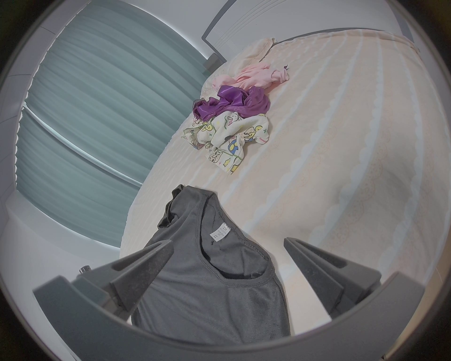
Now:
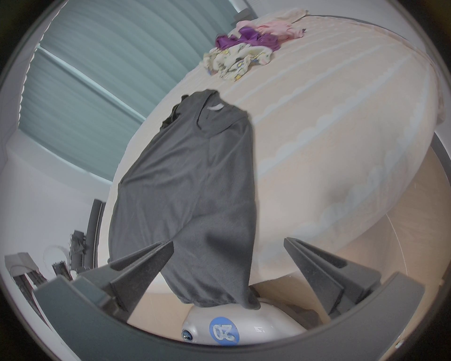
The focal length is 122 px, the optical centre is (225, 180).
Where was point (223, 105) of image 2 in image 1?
[228, 228]
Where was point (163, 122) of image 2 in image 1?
[160, 222]
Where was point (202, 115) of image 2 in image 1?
[204, 232]
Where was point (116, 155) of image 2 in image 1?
[118, 221]
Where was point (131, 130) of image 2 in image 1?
[129, 196]
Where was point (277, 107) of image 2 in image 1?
hidden
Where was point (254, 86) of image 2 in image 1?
[263, 194]
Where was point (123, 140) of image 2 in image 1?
[123, 206]
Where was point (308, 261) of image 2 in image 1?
on the gripper
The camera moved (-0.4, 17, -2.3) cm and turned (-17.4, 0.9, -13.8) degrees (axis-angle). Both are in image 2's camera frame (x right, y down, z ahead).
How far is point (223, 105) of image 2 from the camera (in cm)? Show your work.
Match in image 1: (228, 228)
Lens distortion: too large to triangulate
Depth ~ 22.8 cm
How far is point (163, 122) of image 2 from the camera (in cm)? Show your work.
Match in image 1: (160, 222)
Lens distortion: too large to triangulate
Depth ~ 36.1 cm
